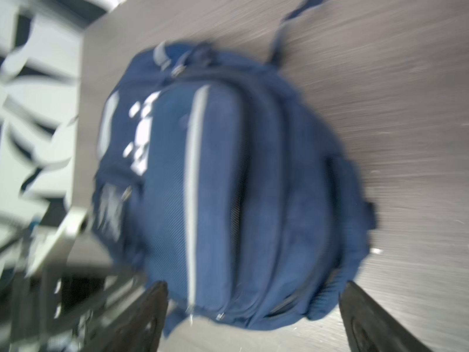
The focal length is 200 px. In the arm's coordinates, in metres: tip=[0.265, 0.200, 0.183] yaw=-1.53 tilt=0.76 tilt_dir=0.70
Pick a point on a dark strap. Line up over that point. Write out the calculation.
Dark strap: at (276, 60)
Where the gripper would land: (307, 248)
Error right in the picture ≈ -0.058 m
Error up in the picture ≈ 0.226 m
Picture right, in the arm's axes = (cos(yaw), sin(yaw)) = (cos(-1.53), sin(-1.53)) = (0.041, -0.999)
Picture up, in the arm's axes = (-sin(yaw), cos(yaw)) = (0.999, 0.041)
Move = error right × picture right + error up × picture up = -0.058 × (0.041, -0.999) + 0.226 × (0.999, 0.041) = (0.223, 0.067) m
New position = tip + move = (0.265, 0.200) + (0.223, 0.067) = (0.488, 0.267) m
Distance to move = √(0.223² + 0.067²) = 0.233 m
Lined up before moving (within 0.02 m)? 0.233 ≥ 0.02, so no
